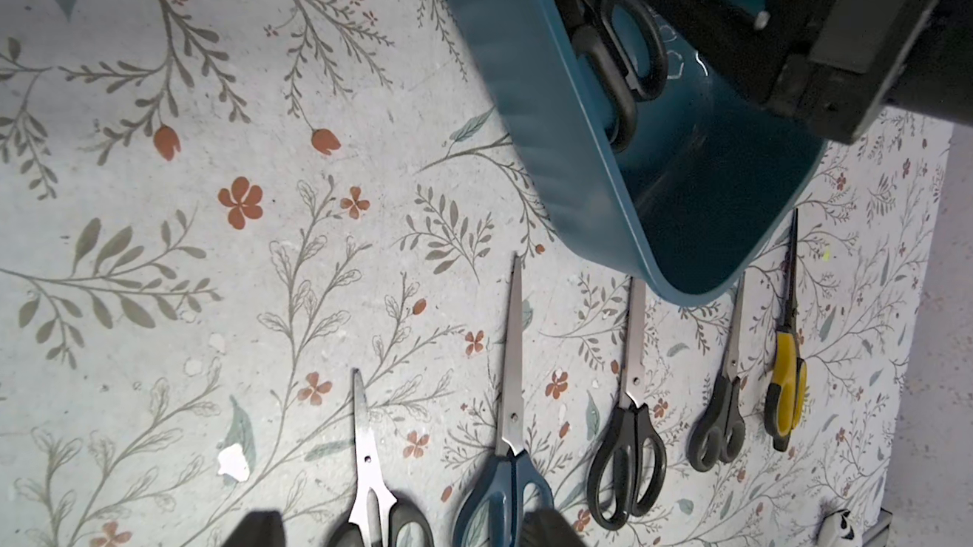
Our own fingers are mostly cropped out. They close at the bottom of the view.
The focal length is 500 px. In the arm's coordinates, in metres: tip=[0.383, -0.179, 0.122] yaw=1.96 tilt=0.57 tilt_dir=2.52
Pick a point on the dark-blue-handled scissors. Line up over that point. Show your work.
Dark-blue-handled scissors: pixel (505, 478)
Where the gripper would land: (276, 345)
Error right in the image: about 0.108 m
Error up in the image: about -0.084 m
Image right, in the arm's axes = (cos(yaw), sin(yaw)) = (cos(1.96), sin(1.96)) = (-0.379, 0.925)
Image up, in the arm's axes = (-sin(yaw), cos(yaw)) = (-0.925, -0.379)
Move = error right * image right + error up * image up = 0.108 * (-0.379, 0.925) + (-0.084) * (-0.925, -0.379) = (0.037, 0.132) m
Target = tip + move = (0.383, -0.179) + (0.037, 0.132) = (0.420, -0.047) m
Distance to move = sqrt(0.037^2 + 0.132^2) = 0.137 m
Already lined up (within 0.02 m)? 0.137 >= 0.02, so no
